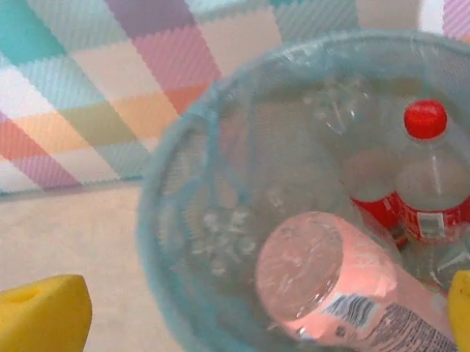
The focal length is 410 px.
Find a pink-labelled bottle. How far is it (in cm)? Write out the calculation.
Position in the image: (331, 287)
Opposite edges: (324, 344), (389, 257)
Size in pixels = √((389 − 324)² + (344 − 257)²) = 109 px
Real size ≈ 5.4 cm
Depth = focal length × real size ÷ size in pixels = 410 × 5.4 ÷ 109 = 20.3 cm
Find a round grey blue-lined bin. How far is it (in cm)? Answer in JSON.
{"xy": [239, 140], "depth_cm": 33.9}
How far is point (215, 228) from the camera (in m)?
0.278
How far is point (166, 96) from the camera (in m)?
0.554
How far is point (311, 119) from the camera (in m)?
0.369
